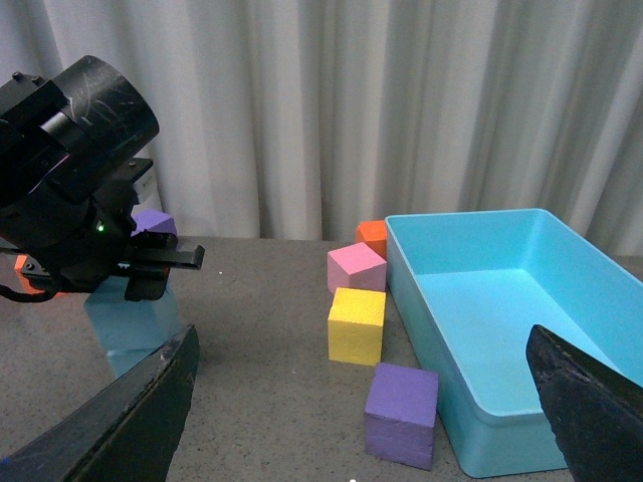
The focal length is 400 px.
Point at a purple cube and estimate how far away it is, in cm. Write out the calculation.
Location: (402, 414)
Endpoints: (396, 462), (404, 367)
Span in the image = √((404 - 396)² + (462 - 367)²) = 95 px
Real span ≈ 8.0 cm
Depth = focal length × real span / span in the image = 400 × 8.0 / 95 = 33.7 cm
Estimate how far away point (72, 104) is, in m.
0.239
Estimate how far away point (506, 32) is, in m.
0.563
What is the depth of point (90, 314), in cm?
35.5
